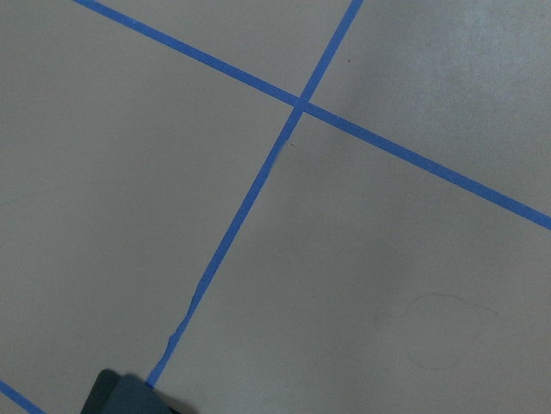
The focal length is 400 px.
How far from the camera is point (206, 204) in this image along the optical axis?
38.9cm

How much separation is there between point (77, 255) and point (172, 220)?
0.108m

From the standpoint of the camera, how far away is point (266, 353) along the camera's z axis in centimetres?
36.9

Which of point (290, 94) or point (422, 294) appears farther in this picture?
point (290, 94)

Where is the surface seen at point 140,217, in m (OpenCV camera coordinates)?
(-0.135, 0.012, 0.399)

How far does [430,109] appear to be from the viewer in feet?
1.183

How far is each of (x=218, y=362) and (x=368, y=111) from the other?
274mm

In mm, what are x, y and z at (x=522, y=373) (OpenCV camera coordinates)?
(208, 141, 334)

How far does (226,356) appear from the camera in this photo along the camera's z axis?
37.5 centimetres

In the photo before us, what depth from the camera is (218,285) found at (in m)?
0.381

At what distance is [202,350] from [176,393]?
0.049m

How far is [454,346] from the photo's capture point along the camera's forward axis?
1.129ft

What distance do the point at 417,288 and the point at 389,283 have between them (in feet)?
0.079

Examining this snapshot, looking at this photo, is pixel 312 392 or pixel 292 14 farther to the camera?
pixel 292 14

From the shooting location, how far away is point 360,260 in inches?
14.23

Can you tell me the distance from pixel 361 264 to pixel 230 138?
0.568ft

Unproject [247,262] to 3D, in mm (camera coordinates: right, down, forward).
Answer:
(-27, 54, 378)

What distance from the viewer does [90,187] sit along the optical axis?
0.410m

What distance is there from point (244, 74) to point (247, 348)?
0.263 m

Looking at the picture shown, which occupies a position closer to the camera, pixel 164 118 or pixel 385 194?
pixel 385 194

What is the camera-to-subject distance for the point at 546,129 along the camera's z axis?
0.343m
